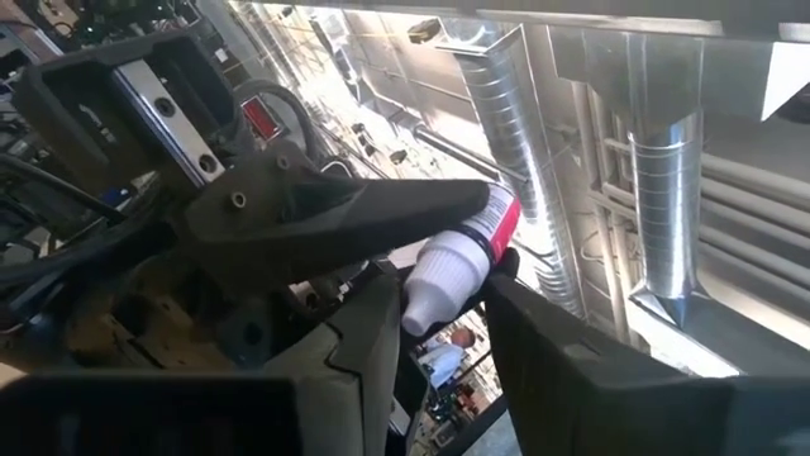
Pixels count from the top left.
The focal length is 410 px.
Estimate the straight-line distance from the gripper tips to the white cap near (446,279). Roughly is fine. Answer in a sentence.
The Euclidean distance from the gripper fingertips to the white cap near (446,279) is 0.01 m.

